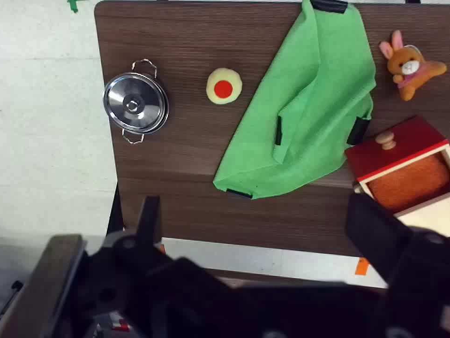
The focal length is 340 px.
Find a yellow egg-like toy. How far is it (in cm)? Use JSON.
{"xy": [224, 86], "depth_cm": 51.9}
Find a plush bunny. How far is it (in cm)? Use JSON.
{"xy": [408, 65], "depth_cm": 44.4}
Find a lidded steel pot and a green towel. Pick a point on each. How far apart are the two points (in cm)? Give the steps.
Lidded steel pot: at (136, 102), depth ≈ 54.2 cm
Green towel: at (319, 108), depth ≈ 52.5 cm
Gap across the image ≈ 28.4 cm
Depth gap = 54.2 - 52.5 = 1.7 cm
Total distance = √(gap across the image² + depth gap²) = √(28.4² + 1.7²) = 28.5 cm
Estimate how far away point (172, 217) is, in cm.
70.0
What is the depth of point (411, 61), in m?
0.448
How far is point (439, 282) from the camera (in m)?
0.088
